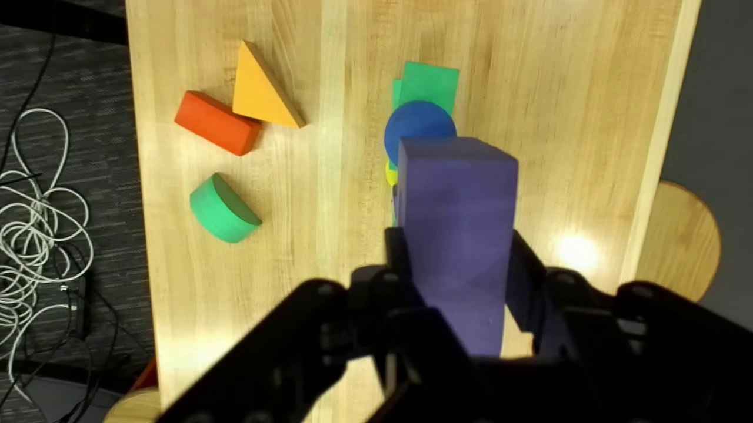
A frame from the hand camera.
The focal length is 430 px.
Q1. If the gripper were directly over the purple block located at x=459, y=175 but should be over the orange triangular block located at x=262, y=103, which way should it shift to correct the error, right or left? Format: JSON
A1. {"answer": "left"}

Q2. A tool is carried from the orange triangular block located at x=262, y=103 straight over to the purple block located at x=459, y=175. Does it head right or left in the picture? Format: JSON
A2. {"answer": "right"}

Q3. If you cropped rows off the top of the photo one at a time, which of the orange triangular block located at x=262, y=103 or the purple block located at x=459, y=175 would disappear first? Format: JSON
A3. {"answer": "the orange triangular block"}

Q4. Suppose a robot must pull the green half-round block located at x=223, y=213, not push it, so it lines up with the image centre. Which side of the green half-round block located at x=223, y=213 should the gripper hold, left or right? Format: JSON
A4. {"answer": "right"}

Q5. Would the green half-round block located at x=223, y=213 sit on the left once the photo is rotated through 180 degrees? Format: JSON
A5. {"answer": "no"}

